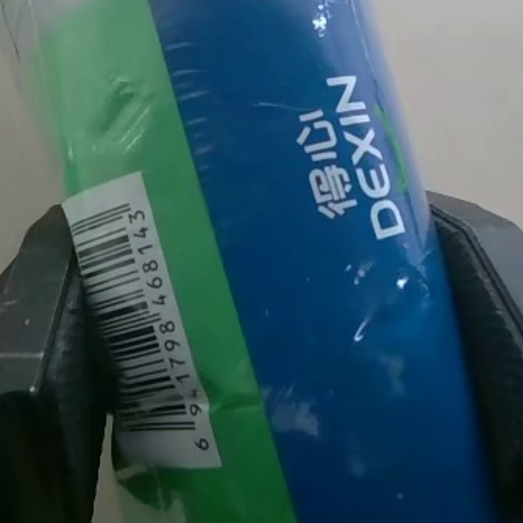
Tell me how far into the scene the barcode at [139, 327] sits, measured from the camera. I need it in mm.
69 mm
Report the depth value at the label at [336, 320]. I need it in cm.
6.4 cm
